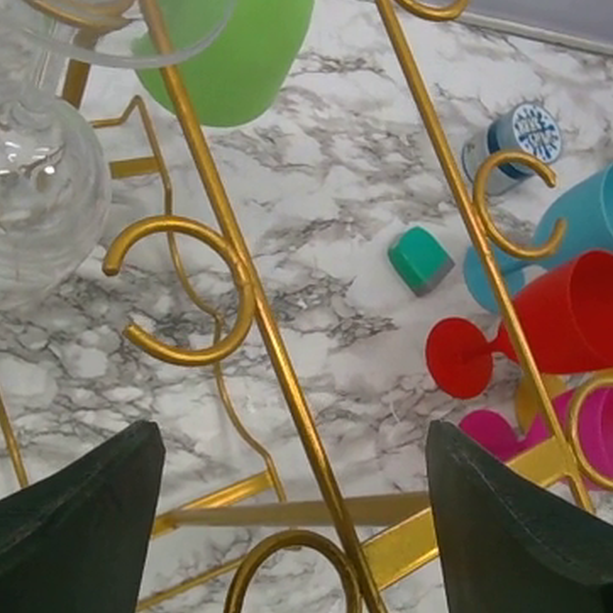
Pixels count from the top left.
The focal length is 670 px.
If the picture stays fixed, which way must the frame move to put the teal block at (417, 256) in the centre, right or left? Right
If this photo were printed on thin paper and viewed from the printed side, on which side would the teal block at (417, 256) be: right or left? Right
